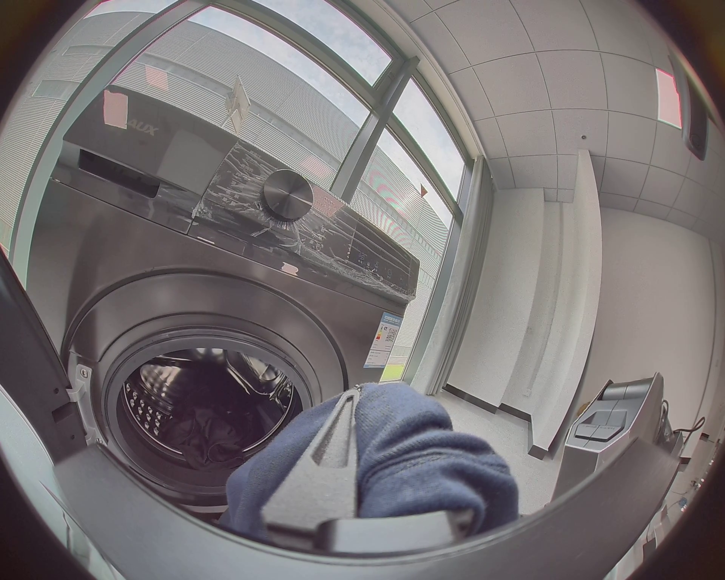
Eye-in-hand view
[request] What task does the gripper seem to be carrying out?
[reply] It seems to be loading clothes into a washing machine.
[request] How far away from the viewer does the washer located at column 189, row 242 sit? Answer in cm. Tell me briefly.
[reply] Around 15.0 cm.
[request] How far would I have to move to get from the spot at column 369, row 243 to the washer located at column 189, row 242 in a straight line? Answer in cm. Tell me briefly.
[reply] I get 23.4 cm.
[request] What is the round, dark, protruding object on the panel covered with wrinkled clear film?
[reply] A control knob
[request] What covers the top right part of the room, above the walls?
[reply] A tiled ceiling
